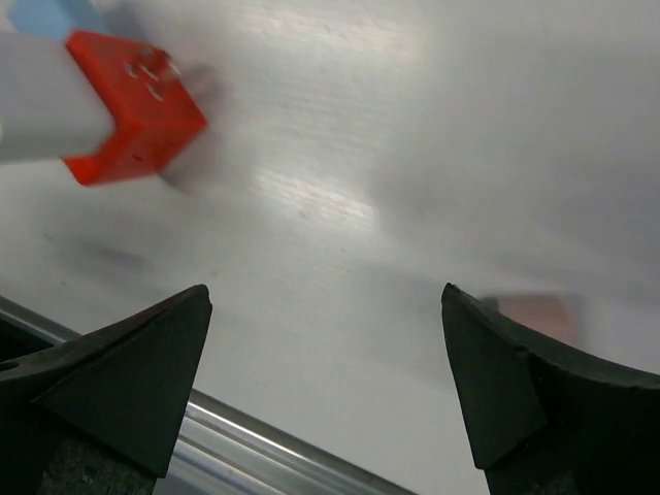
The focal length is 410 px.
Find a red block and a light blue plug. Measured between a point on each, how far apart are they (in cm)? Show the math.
Red block: at (159, 119), depth ≈ 22.1 cm
Light blue plug: at (52, 20), depth ≈ 21.6 cm
Gap in the image plane ≈ 7.7 cm
Depth gap = 22.1 − 21.6 = 0.5 cm
Straight-line distance = √(gap in the image plane² + depth gap²) = √(7.7² + 0.5²) = 7.7 cm
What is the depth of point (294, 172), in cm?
24.5
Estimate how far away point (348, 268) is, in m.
0.25
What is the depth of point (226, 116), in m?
0.25
